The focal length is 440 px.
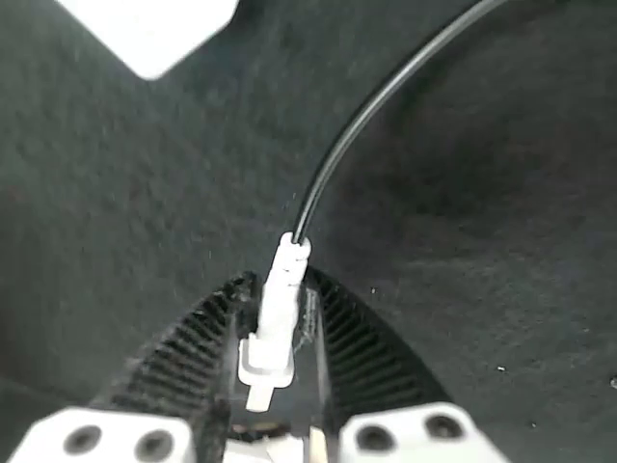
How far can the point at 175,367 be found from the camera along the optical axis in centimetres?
9.2

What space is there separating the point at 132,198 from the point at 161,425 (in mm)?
96

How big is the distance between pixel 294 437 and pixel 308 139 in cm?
18.7

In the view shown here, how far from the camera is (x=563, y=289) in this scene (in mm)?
161

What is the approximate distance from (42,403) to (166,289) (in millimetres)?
133

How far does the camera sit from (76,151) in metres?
0.143

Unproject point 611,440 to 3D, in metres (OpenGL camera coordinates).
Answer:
(0.161, -0.113, -0.226)

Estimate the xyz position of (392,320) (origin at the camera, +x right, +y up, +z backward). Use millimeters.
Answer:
(37, -40, -181)

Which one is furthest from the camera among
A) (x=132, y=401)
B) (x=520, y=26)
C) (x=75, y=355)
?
(x=75, y=355)

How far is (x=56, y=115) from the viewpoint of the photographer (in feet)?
0.442

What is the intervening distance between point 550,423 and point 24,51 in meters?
0.269

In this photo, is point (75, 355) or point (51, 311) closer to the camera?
point (51, 311)

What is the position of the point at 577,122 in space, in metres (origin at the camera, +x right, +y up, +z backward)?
(0.076, 0.028, -0.121)

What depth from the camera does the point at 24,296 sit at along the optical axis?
19.2cm

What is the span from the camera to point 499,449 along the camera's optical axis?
0.239 m

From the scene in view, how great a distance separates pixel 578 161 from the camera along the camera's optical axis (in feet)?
0.422

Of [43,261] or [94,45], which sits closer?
[94,45]

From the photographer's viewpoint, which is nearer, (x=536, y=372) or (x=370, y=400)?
(x=370, y=400)

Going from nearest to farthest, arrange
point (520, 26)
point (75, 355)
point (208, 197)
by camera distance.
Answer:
1. point (520, 26)
2. point (208, 197)
3. point (75, 355)

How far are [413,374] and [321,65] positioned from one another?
0.080m

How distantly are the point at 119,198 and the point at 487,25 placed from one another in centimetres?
12.5

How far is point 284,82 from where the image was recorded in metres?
0.121

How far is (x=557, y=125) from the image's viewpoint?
0.122 meters
